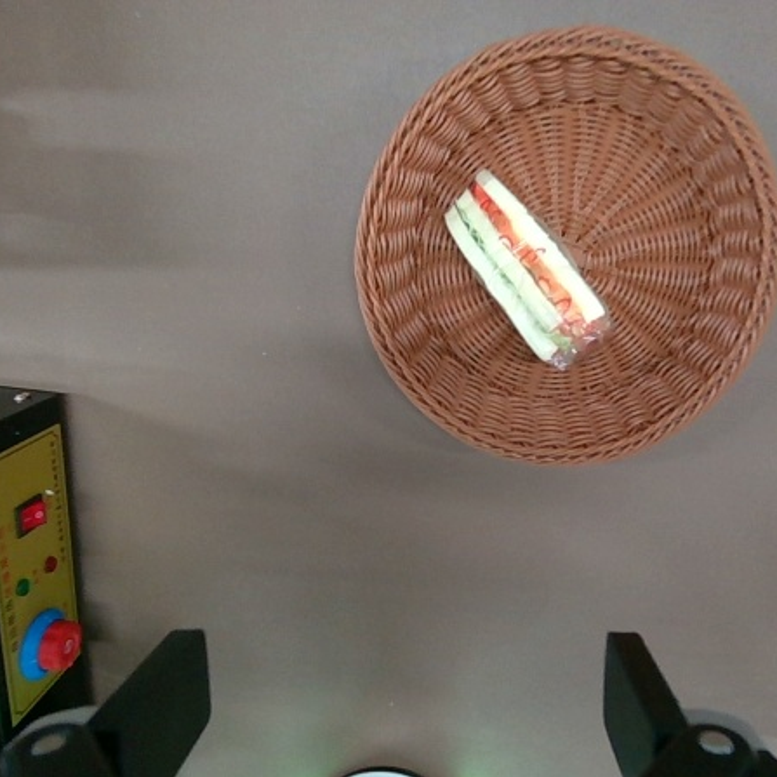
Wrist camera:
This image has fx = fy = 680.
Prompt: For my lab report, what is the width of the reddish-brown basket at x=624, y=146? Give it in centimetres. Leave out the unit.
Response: 29.0

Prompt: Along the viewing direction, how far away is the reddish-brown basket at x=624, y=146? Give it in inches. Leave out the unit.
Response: 18.8

